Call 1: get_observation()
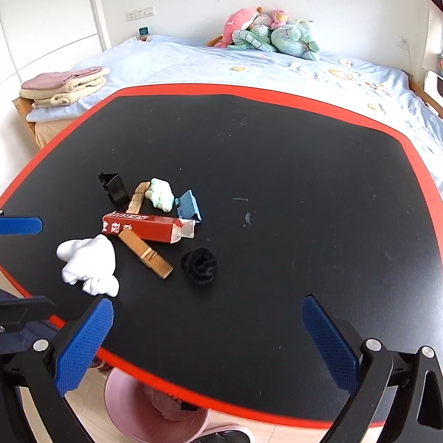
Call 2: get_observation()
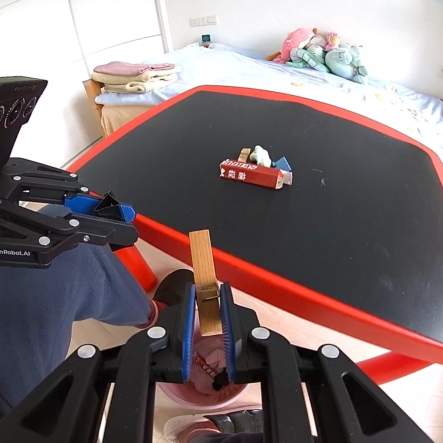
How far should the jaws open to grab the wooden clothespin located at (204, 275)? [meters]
0.012 m.
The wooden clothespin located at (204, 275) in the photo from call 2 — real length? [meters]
0.060 m.
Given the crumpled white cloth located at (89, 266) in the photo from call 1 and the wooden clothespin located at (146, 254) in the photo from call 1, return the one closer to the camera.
The crumpled white cloth.
